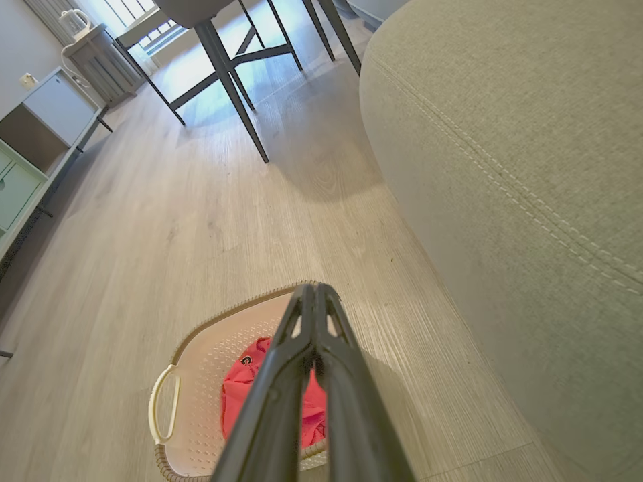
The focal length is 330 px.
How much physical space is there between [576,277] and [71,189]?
97.62 inches

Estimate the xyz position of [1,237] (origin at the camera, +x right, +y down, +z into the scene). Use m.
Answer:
(-1.419, -0.012, 1.348)

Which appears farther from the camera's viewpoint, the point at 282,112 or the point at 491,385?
the point at 282,112

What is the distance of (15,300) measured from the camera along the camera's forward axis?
131.4cm

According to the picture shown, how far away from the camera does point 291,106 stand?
124.0 cm

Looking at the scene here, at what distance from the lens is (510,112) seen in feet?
0.767

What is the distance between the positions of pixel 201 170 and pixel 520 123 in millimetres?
1218

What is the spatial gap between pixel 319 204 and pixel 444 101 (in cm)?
54.0

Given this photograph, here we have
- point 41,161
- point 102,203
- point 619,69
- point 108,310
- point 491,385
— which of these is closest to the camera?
point 619,69

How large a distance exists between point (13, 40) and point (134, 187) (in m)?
1.814

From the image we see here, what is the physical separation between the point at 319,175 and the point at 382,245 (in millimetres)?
333

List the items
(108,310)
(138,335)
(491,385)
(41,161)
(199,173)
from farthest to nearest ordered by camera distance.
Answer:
(41,161) → (199,173) → (108,310) → (138,335) → (491,385)

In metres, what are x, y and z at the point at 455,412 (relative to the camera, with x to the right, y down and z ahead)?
(0.173, 0.223, 0.426)

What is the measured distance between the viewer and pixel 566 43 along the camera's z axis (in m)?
0.232

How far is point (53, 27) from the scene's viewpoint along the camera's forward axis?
2.443 metres

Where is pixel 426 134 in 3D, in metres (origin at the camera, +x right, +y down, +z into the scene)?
(0.097, -0.099, 0.304)

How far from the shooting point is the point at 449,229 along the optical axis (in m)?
0.298

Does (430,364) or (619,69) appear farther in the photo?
(430,364)

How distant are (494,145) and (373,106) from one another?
23.1 cm

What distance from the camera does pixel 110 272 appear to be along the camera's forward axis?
1082 mm

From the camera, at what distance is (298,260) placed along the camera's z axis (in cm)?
72.8

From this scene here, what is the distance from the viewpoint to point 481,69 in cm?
27.1

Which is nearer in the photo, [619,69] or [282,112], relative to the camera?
[619,69]
